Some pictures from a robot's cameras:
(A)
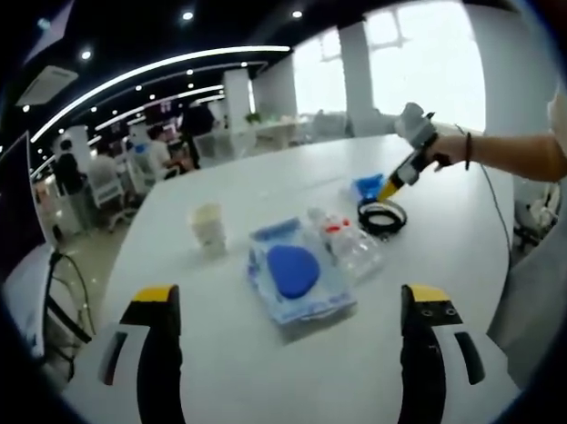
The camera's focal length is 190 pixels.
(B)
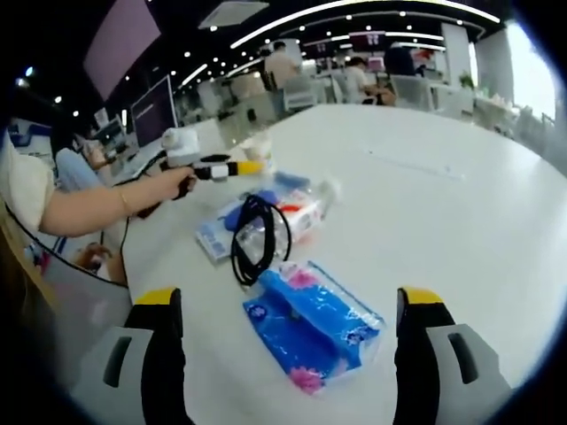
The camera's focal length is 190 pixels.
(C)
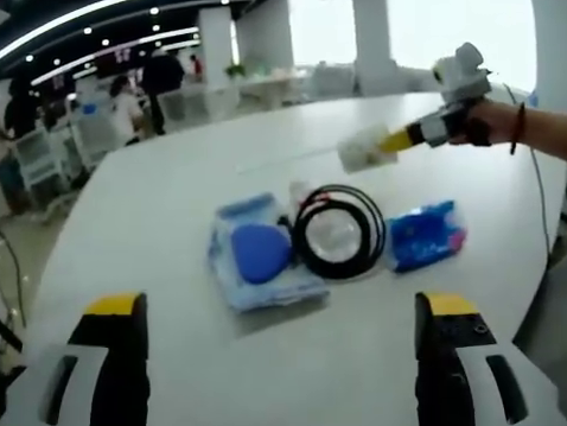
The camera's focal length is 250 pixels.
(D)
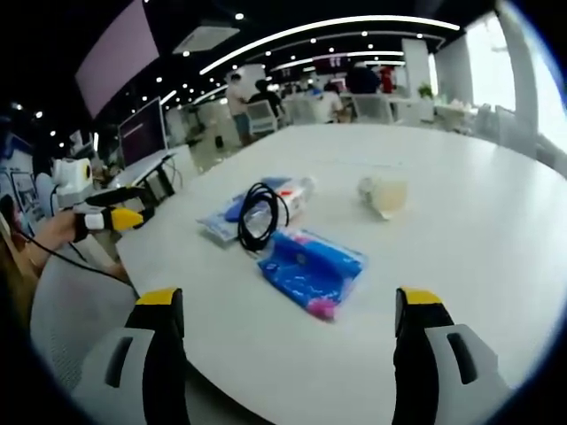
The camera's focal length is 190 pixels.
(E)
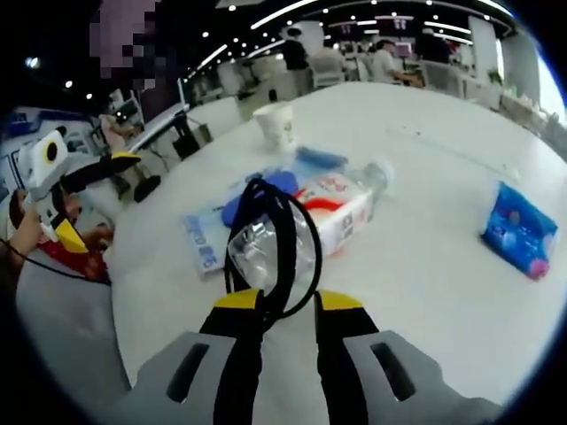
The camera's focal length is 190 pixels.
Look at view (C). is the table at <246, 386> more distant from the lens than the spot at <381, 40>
Nope
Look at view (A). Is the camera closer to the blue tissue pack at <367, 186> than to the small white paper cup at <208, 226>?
Nope
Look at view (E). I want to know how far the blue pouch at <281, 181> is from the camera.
Approx. 0.8ft
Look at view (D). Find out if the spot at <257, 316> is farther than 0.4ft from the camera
Yep
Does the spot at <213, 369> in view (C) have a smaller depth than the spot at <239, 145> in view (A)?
Yep
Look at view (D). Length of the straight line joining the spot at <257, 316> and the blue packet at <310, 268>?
Approx. 0.3ft
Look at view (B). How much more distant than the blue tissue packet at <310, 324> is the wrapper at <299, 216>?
Approx. 0.3ft
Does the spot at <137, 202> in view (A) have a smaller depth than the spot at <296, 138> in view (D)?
Nope
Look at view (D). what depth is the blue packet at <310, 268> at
Approx. 0.7ft
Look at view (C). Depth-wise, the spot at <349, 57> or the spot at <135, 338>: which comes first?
The spot at <135, 338>
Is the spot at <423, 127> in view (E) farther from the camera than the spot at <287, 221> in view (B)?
Yep
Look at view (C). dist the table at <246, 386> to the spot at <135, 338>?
Approx. 0.5ft
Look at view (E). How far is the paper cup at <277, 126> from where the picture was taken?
Approx. 1.0ft
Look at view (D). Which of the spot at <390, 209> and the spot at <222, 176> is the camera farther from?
The spot at <222, 176>
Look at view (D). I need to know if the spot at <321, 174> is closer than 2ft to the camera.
Yep
